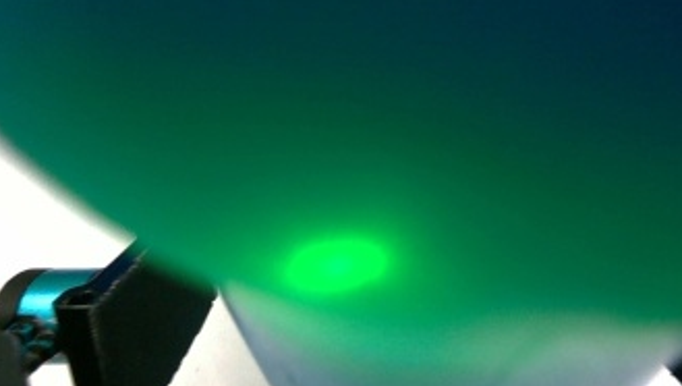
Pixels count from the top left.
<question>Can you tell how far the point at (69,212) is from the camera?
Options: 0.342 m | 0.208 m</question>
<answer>0.208 m</answer>
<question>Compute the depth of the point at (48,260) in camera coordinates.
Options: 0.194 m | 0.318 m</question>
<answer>0.194 m</answer>
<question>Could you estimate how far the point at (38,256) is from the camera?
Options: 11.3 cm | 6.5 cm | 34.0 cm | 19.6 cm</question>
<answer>19.6 cm</answer>
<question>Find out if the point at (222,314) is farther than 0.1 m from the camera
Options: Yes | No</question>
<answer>Yes</answer>
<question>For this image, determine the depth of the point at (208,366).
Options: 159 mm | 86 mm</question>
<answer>159 mm</answer>
